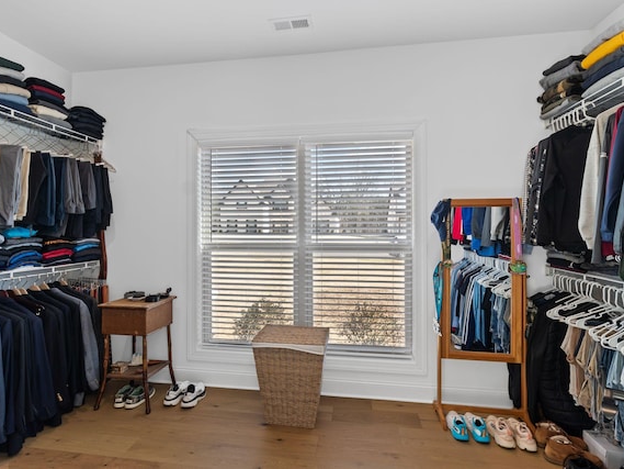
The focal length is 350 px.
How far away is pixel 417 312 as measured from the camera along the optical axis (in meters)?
2.76

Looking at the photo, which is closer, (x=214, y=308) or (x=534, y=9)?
(x=534, y=9)

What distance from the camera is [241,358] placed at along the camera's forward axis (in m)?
2.93

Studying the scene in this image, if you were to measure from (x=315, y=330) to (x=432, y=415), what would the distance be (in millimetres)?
1017

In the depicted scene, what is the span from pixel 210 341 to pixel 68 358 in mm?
1014

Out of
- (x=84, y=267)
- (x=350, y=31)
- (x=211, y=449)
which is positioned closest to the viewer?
(x=211, y=449)

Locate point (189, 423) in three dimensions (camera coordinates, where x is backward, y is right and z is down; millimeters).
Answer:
(-2395, -838, 1286)

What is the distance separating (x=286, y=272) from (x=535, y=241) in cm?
178

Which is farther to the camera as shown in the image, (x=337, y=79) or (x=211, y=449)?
(x=337, y=79)

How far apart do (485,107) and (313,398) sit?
2.43 metres

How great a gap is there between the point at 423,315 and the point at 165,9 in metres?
2.80

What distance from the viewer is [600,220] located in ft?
5.56

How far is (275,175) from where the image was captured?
2.95 meters

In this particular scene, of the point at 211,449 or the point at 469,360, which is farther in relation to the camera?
the point at 469,360

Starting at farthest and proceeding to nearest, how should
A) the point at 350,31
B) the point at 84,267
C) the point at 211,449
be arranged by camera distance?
the point at 84,267 > the point at 350,31 > the point at 211,449

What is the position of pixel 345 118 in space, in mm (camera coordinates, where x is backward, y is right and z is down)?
(-2822, 271, -929)

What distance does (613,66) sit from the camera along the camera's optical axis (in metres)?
1.91

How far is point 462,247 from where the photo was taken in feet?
8.40

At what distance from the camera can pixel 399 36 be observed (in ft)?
8.58

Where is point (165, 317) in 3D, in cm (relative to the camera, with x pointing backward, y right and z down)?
(-282, -118, 67)

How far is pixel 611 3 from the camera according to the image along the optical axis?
2244mm

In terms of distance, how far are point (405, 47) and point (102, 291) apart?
319cm

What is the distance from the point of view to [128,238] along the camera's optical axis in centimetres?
309
